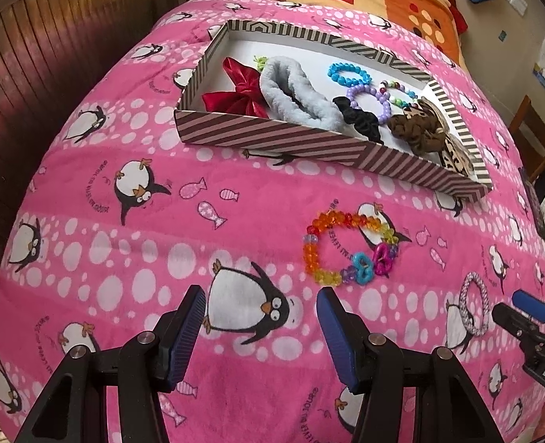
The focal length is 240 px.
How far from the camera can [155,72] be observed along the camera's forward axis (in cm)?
21.9

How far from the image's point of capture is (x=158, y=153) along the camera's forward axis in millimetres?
178

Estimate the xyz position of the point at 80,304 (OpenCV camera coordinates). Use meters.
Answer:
(-0.128, 0.054, 0.119)

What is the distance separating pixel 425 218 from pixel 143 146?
0.257m

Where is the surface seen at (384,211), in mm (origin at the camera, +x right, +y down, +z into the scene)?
(93, -9, 188)

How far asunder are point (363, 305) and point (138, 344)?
140 mm

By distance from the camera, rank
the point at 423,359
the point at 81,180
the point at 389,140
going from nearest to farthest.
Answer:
the point at 423,359, the point at 81,180, the point at 389,140

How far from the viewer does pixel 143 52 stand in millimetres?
233

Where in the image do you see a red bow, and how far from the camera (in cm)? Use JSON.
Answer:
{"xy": [239, 92], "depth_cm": 18.8}

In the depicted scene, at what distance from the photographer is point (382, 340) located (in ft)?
0.241

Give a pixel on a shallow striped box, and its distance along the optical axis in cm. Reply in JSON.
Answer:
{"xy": [302, 142], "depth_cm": 17.7}

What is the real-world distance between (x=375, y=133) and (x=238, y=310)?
18.0 cm

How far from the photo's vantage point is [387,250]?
0.539 ft

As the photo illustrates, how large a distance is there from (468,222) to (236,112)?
0.264m

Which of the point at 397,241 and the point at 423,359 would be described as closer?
the point at 423,359

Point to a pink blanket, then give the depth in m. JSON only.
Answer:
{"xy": [223, 166], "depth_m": 0.182}

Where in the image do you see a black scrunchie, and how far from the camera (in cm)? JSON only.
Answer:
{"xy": [358, 118], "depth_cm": 18.3}

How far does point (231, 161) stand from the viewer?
0.185 m

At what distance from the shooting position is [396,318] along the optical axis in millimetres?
152

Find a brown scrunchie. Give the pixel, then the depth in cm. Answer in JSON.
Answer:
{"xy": [415, 132], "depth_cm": 20.9}

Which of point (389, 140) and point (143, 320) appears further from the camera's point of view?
point (389, 140)

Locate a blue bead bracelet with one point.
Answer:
(348, 73)

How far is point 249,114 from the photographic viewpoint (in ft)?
0.626
